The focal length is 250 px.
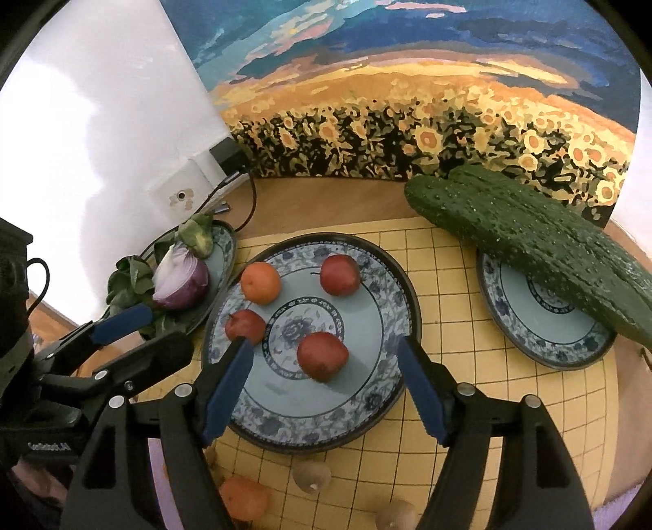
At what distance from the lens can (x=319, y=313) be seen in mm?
192

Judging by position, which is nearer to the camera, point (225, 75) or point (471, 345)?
point (471, 345)

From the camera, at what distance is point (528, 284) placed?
144 millimetres

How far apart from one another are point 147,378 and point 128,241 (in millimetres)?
370

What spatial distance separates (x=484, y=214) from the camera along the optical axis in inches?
5.43

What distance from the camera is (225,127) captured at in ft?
1.015

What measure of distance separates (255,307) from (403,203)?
177 mm

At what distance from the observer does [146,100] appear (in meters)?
0.218

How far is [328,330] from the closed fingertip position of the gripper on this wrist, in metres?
0.053

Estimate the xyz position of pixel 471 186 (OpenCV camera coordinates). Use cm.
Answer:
(11.0, -6.6, 15.9)

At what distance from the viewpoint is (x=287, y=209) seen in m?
0.300

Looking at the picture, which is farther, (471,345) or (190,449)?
(471,345)

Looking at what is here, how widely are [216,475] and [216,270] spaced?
210 mm

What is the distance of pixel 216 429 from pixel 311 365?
0.276 ft

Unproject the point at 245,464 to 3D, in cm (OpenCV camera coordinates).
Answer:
(-6.1, 14.5, 14.2)

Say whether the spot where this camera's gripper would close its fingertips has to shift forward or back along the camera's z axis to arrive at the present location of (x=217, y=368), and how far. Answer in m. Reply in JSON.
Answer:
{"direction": "back", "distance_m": 0.043}

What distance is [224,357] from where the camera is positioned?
3.69 inches

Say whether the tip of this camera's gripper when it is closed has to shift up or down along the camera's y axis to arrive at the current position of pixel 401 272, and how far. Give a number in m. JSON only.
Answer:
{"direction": "up", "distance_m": 0.037}

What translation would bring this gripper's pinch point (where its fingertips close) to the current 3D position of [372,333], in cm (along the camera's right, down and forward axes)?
(3.1, 0.5, 3.9)

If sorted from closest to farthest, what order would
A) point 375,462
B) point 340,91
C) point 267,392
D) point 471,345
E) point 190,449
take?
point 190,449, point 375,462, point 471,345, point 267,392, point 340,91

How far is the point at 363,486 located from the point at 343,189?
29.0cm

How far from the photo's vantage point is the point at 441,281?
0.584 feet

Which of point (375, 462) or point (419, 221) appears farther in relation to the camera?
point (419, 221)

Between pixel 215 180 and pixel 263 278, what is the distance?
0.258m

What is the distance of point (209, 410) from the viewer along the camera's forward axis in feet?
0.214

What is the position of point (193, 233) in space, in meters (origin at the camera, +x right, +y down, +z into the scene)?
(-0.159, -0.047, 0.268)

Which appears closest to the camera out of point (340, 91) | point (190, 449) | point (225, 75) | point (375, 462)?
point (190, 449)
